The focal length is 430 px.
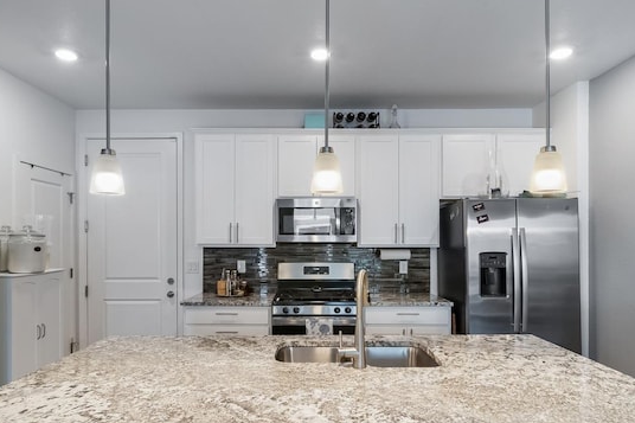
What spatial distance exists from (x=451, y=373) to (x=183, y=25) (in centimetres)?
233

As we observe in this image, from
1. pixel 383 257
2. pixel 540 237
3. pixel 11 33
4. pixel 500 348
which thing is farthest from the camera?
pixel 383 257

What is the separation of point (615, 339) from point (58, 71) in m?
4.54

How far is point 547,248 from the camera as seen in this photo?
3200 millimetres

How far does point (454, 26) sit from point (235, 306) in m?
2.54

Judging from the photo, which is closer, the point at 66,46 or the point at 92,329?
the point at 66,46

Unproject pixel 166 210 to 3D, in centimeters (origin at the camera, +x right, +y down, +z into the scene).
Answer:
(-144, -1, 411)

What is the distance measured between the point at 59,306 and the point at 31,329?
370 mm

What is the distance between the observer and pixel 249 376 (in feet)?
4.89

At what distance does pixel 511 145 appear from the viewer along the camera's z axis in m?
3.75

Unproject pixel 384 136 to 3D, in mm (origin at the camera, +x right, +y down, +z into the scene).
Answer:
(592, -655, 3783)

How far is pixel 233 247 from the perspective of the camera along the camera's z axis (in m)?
4.00

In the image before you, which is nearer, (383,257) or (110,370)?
(110,370)

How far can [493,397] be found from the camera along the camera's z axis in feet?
4.21

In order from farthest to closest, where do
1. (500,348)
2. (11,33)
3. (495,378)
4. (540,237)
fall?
1. (540,237)
2. (11,33)
3. (500,348)
4. (495,378)

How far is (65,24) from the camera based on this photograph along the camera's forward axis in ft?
8.28

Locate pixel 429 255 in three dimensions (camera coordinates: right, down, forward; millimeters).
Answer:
(1057, 414, 4011)

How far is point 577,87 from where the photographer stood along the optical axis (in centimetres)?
342

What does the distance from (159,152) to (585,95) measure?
3.75 m

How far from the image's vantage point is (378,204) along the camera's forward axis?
3764 mm

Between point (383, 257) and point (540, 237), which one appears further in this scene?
point (383, 257)

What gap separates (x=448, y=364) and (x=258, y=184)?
2.52 meters

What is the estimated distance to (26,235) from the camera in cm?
296
